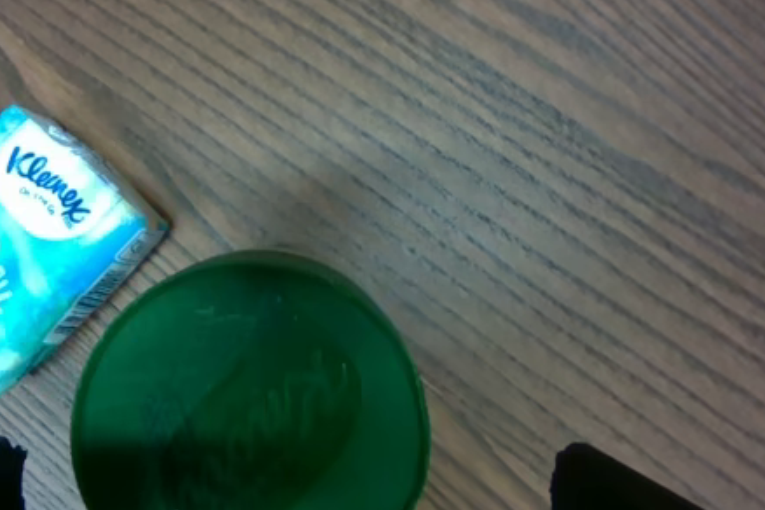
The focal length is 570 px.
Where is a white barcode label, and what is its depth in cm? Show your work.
Position in the image: (140, 247)
Edges: (52, 344), (154, 231)
Size in the image = sqrt((154 - 52)^2 + (344 - 231)^2) = 152 px
Real size ≈ 4.6 cm
Distance = focal length * real size / size in the image = 570 * 4.6 / 152 = 17.2 cm
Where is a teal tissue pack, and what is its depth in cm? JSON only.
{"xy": [32, 231], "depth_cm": 15.9}
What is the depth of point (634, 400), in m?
0.184
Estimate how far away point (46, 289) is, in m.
0.160
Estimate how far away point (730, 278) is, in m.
0.182
